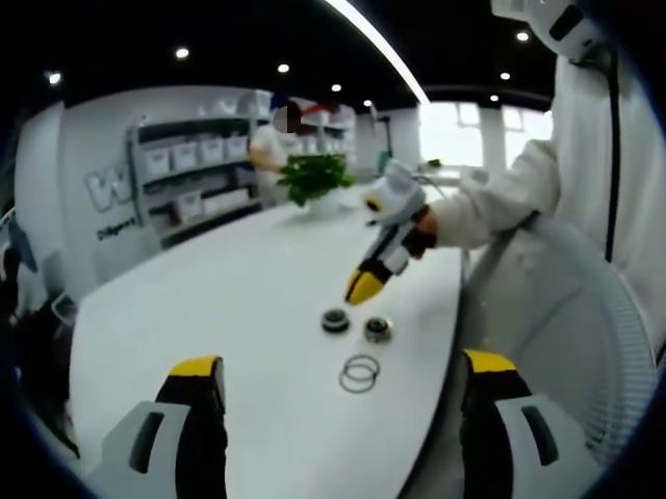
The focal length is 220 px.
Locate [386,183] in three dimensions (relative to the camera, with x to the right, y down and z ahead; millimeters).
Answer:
(64, -94, 276)

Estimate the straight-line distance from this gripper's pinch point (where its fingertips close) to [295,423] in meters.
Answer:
0.150

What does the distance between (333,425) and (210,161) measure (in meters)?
2.443

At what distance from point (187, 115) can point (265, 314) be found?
236.3 cm

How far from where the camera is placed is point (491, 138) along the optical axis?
3514 millimetres

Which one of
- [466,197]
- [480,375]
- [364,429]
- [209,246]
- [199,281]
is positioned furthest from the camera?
[209,246]

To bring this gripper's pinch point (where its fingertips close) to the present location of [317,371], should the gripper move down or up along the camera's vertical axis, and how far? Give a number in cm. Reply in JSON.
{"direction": "down", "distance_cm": 9.1}

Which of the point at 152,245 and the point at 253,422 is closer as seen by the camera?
the point at 253,422

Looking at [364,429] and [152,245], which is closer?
[364,429]

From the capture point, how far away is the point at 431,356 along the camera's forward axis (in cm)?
25.4

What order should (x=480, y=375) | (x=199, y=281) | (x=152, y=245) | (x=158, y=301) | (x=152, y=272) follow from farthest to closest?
(x=152, y=245), (x=152, y=272), (x=199, y=281), (x=158, y=301), (x=480, y=375)

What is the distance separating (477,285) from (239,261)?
24.68 inches

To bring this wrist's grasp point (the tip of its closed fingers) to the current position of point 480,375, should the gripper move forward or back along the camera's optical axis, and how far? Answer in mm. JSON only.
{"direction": "back", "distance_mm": 42}

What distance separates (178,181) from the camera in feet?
6.754

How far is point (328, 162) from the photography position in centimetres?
91.4

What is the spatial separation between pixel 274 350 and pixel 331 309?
111mm

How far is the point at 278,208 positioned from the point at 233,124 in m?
1.717

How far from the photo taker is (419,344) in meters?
0.277

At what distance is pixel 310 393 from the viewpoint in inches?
8.80

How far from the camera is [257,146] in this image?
4.698 ft

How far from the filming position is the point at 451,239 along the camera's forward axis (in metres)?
0.298

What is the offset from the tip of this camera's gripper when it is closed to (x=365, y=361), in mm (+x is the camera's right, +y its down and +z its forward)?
(33, 81, 149)

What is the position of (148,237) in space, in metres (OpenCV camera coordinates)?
(-1.056, -0.096, 0.892)

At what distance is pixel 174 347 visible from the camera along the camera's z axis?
0.287m

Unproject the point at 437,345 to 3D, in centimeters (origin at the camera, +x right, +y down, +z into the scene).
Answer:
(13.8, 12.7, 26.7)

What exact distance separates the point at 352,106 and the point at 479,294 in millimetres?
5581
